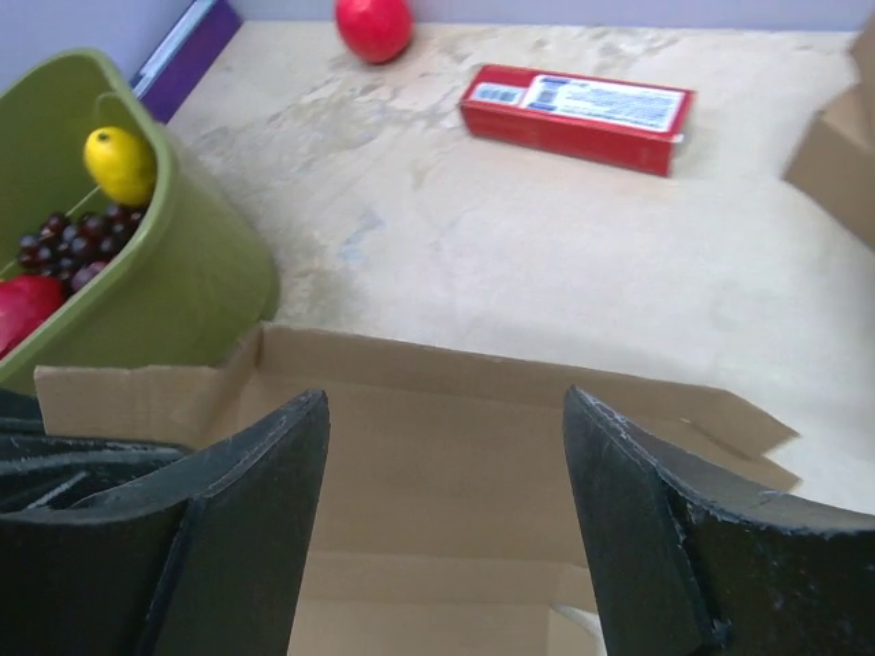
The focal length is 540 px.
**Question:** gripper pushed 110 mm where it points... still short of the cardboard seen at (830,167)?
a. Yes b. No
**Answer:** a

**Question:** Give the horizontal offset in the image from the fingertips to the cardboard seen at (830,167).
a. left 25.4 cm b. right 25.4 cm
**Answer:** b

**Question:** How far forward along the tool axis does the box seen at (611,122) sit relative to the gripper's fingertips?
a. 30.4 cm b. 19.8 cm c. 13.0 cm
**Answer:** a

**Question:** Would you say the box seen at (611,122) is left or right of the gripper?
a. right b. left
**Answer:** a

